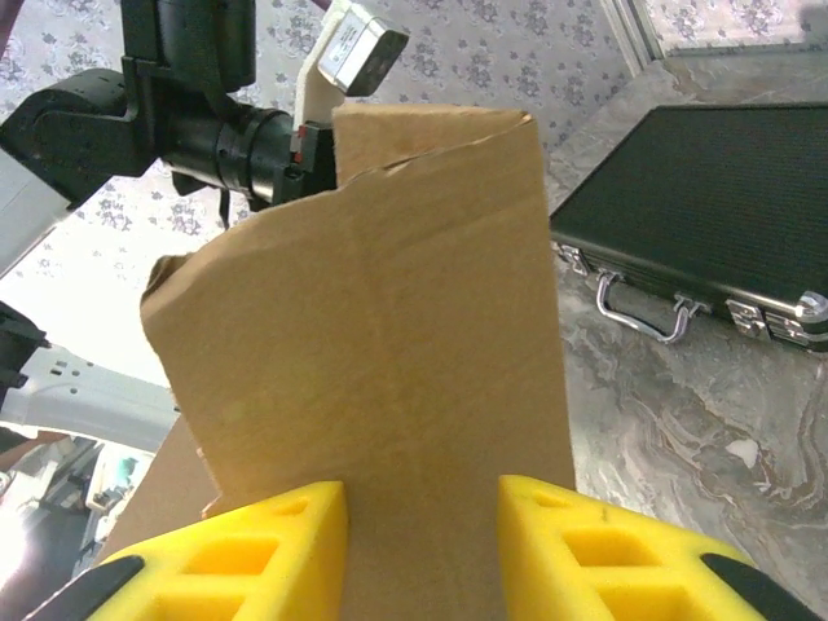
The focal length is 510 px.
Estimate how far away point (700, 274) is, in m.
0.40
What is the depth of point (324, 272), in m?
0.08
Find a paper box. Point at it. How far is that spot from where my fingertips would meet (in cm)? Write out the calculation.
Where the fingertips would meet: at (421, 502), depth ≈ 9.3 cm
Paper box: at (360, 337), depth ≈ 8.6 cm
Forward = object depth - fingertip depth = 8.6 - 9.3 = -0.7 cm
Right of the fingertips ≈ -1.0 cm
Down from the fingertips ≈ -3.1 cm
Distance = √(forward² + right² + down²) = √((-0.7)² + (-1.0)² + (-3.1)²) = 3.3 cm
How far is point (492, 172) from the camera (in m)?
0.09
